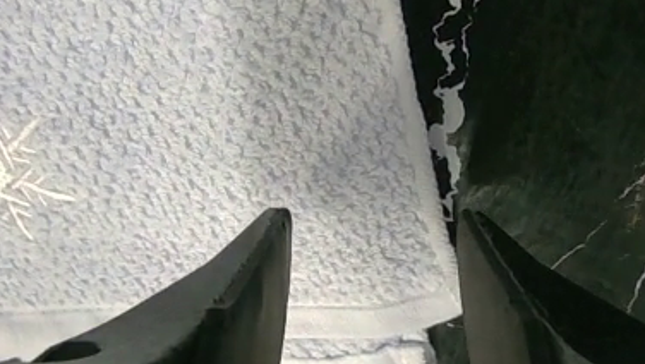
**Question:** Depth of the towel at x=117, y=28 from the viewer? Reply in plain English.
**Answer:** The towel is at a depth of 15.4 cm.

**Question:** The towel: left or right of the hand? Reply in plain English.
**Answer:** In the photo, the towel is found to the left of the gripper.

